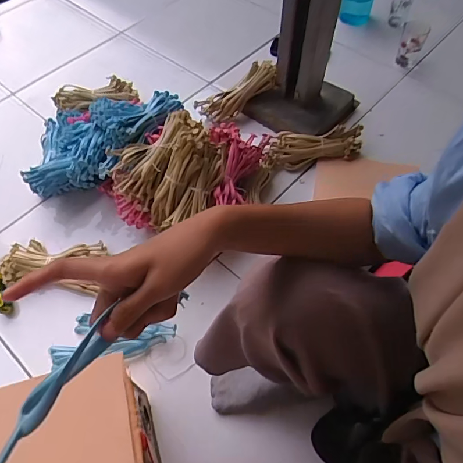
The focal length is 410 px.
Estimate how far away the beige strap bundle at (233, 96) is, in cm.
103.1
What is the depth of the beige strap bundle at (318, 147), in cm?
95.6
